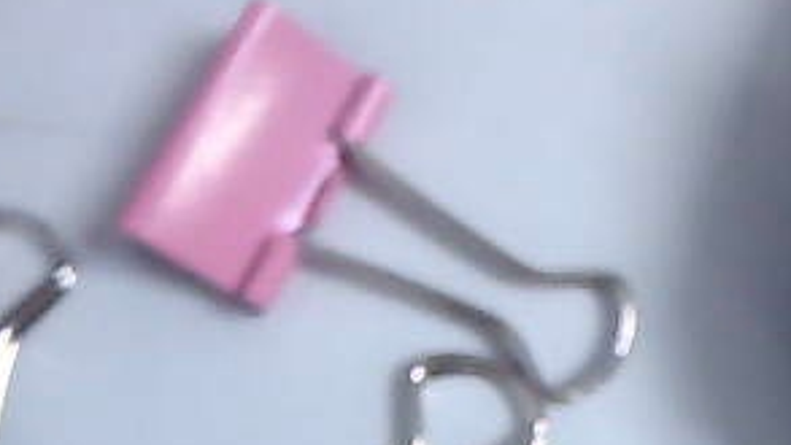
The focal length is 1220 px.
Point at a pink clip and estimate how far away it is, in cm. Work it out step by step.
Pixel: (247, 171)
Edge pixels: (190, 270), (326, 46)
Span in pixels = sqrt((326 - 190)^2 + (270 - 46)^2) = 262 px
True span: about 2.5 cm
Distance from the camera = focal length * true span / span in pixels = 1220 * 2.5 / 262 = 11.6 cm
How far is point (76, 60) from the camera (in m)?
0.125
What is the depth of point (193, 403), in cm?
12.0
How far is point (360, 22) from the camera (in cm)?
12.6
